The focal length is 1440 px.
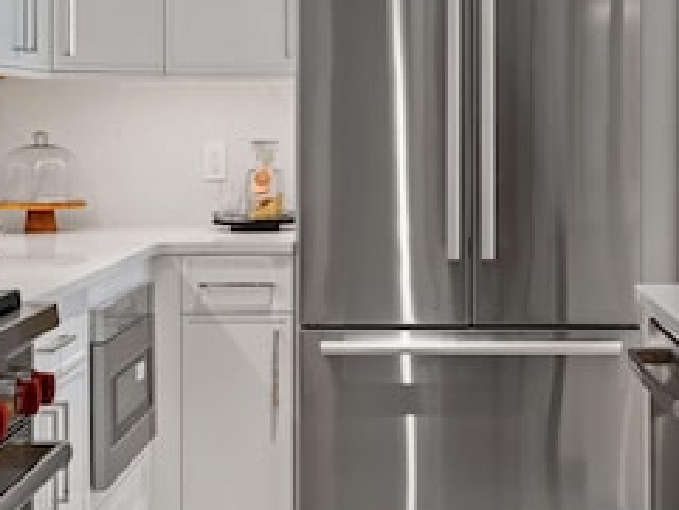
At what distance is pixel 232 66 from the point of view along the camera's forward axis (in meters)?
4.12

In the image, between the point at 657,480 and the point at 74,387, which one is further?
the point at 74,387

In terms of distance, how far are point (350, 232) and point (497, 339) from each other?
478 millimetres

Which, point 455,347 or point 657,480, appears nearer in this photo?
point 657,480

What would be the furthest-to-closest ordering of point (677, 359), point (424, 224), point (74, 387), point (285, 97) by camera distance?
point (285, 97) > point (424, 224) > point (74, 387) > point (677, 359)

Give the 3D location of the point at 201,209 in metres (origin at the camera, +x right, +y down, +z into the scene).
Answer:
(-0.42, -0.14, 4.50)

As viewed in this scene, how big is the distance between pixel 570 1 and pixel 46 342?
165cm

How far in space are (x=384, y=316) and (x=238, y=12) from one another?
989mm

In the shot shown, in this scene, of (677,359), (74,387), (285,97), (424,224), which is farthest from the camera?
(285,97)

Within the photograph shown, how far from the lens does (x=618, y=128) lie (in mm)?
3728

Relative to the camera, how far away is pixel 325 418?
152 inches

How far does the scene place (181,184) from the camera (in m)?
4.50

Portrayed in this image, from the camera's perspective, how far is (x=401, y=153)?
3.76 metres

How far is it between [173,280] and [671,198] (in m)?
1.37

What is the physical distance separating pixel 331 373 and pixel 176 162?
1000 millimetres

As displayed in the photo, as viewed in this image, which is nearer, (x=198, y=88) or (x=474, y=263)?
(x=474, y=263)

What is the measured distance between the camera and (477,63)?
374 centimetres

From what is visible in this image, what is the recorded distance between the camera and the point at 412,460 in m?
3.85

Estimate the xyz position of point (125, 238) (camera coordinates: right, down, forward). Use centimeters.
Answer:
(-59, -5, 407)

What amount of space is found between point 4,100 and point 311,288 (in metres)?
1.29

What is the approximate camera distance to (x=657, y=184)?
3888 millimetres

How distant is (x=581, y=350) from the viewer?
3.77 metres

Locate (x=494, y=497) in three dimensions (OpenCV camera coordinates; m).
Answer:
(0.41, 0.64, 3.84)
